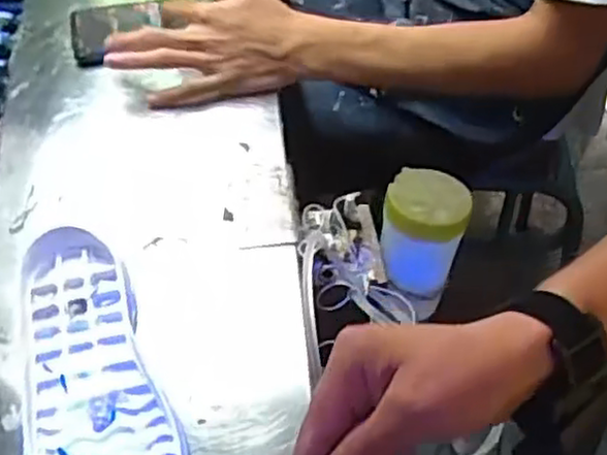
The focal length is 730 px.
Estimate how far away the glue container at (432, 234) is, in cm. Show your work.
Opposite edges: (466, 185), (416, 318)
Physical size ≈ 12.8 cm
Size in pixels = sqrt((466 - 416)^2 + (318 - 185)^2) = 142 px
Depth = focal length * physical size / size in pixels = 730 * 12.8 / 142 = 65.8 cm
